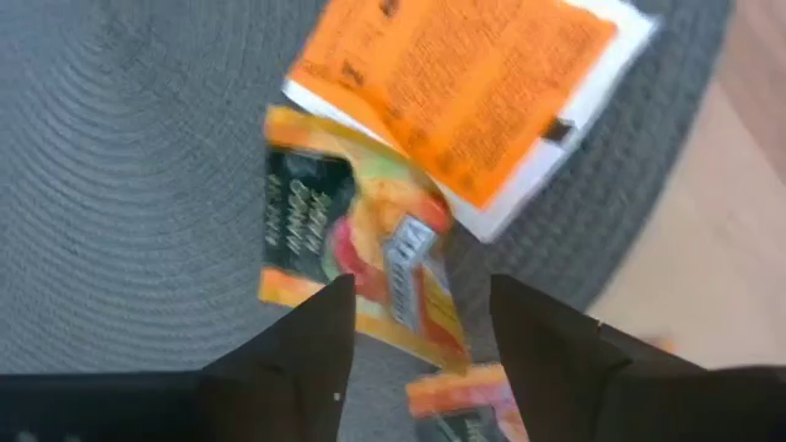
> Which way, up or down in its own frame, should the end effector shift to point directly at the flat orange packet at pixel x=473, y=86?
It's up.
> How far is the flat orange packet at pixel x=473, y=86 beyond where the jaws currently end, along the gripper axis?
1.8 cm forward.
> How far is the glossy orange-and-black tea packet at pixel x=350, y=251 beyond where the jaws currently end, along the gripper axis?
1.5 cm forward.
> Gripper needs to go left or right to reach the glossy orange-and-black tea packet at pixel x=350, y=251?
Hmm, left.
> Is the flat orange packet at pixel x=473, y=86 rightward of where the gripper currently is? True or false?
True
